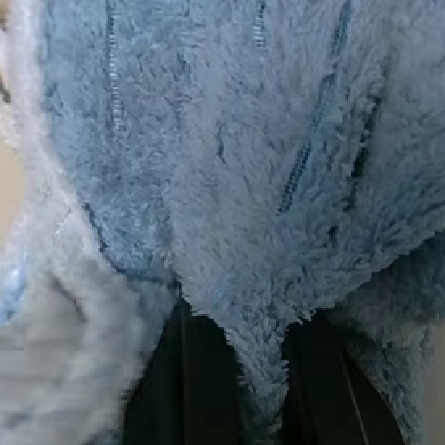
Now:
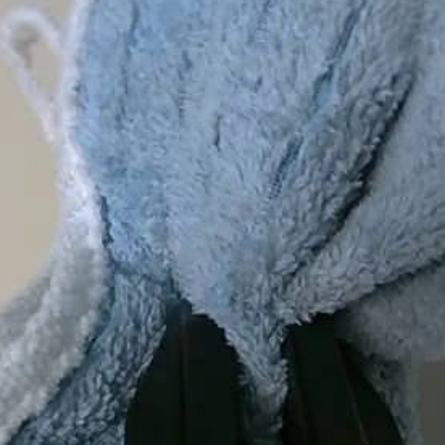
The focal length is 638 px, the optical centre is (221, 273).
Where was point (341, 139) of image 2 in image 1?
moved
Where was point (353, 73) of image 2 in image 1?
moved
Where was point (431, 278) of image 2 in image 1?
moved
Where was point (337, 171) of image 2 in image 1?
moved
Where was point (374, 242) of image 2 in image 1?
moved
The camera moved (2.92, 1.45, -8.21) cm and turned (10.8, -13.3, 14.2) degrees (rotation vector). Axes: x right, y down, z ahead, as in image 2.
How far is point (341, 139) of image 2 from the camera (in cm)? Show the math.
In image 1: it moved, so can't triangulate
Depth ≈ 11.1 cm
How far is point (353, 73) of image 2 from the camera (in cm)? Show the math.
In image 1: it moved, so can't triangulate
Depth ≈ 11.2 cm
